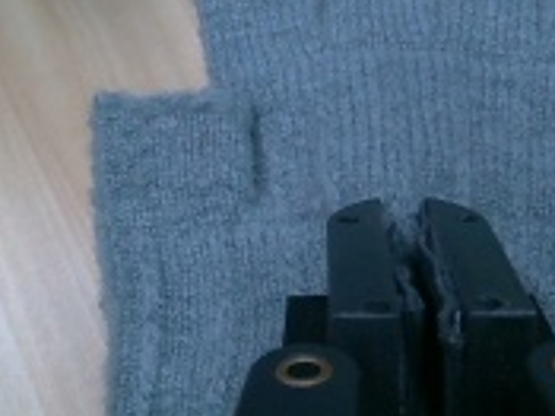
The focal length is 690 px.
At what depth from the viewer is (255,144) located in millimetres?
121

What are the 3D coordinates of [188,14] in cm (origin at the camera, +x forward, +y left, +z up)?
(24.3, 3.0, 6.7)

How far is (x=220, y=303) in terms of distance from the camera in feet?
0.342

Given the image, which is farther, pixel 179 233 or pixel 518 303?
pixel 179 233

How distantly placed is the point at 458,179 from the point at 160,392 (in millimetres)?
62

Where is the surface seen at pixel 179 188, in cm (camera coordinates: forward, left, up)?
(11.4, 1.6, 0.3)

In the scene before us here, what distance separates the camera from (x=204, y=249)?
109 mm

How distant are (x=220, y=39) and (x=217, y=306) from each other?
5.7cm

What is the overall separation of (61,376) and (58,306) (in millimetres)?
20

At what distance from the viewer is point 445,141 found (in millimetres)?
123

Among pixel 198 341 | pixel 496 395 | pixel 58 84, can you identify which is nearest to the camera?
pixel 496 395

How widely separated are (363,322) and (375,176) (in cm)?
5.1

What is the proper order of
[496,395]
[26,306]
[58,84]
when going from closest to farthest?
[496,395]
[26,306]
[58,84]

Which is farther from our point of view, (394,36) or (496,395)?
(394,36)

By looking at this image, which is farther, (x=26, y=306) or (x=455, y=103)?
(x=26, y=306)

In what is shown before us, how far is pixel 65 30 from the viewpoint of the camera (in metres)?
0.248

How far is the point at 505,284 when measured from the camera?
0.078 m

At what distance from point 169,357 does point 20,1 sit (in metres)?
0.197

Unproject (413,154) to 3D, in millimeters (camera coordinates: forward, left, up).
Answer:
(122, -25, 10)

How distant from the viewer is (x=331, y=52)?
0.129 meters

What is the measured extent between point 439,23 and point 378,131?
0.027 metres

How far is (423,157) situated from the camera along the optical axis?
122 mm

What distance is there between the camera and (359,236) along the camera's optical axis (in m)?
0.093
